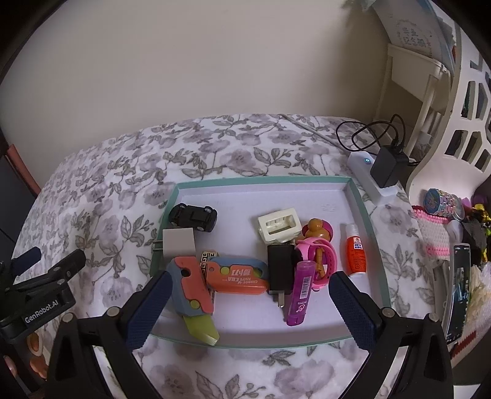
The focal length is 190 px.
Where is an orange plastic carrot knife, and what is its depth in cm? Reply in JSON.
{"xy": [238, 275], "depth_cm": 20.0}
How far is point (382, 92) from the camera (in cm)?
37.4
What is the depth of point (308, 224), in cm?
22.0
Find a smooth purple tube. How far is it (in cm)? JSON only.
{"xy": [301, 293], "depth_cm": 17.1}
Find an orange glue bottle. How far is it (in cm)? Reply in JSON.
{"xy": [355, 256], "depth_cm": 20.9}
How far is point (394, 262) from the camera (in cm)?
21.6
